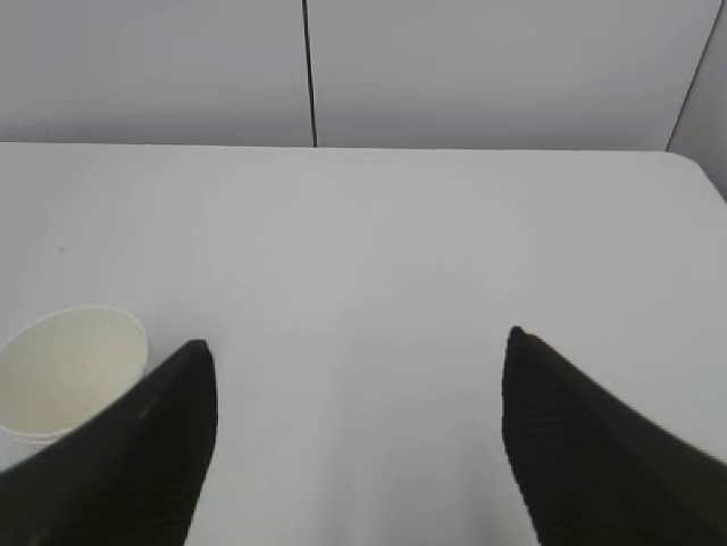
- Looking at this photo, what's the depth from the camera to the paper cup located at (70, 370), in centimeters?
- About 31.3 centimeters
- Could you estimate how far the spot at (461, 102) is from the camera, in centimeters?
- About 57.9 centimeters
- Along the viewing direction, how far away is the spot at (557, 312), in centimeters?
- About 39.9 centimeters
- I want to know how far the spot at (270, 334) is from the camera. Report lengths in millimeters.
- About 388 millimeters
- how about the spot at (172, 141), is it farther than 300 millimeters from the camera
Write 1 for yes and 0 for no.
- 1
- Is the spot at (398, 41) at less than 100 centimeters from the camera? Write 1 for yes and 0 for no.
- 1
